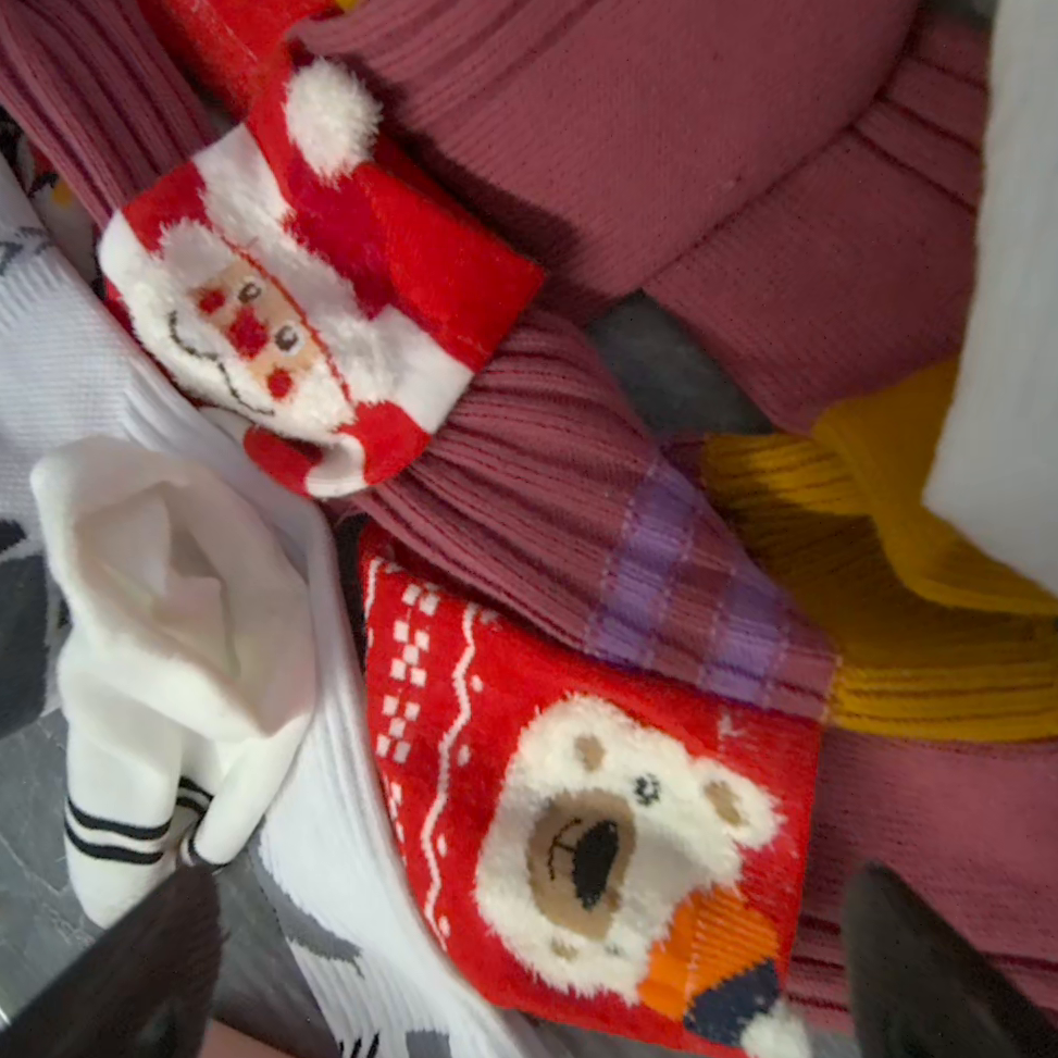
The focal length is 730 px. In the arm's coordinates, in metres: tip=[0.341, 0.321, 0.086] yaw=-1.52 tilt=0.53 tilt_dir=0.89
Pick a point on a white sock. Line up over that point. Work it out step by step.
White sock: at (187, 656)
Where the gripper would land: (620, 769)
Offset right in the image ≈ -0.080 m
Offset up in the image ≈ 0.016 m
Image right, in the arm's axes = (cos(yaw), sin(yaw)) = (cos(-1.52), sin(-1.52)) = (0.051, -0.999)
Image up, in the arm's axes = (-sin(yaw), cos(yaw)) = (0.999, 0.051)
Move = offset right × image right + offset up × image up = -0.080 × (0.051, -0.999) + 0.016 × (0.999, 0.051) = (0.012, 0.081) m
Target = tip + move = (0.341, 0.321) + (0.012, 0.081) = (0.353, 0.402) m
Length of the move = √(0.012² + 0.081²) = 0.082 m
Lined up to begin with (within 0.02 m)? 0.082 ≥ 0.02, so no
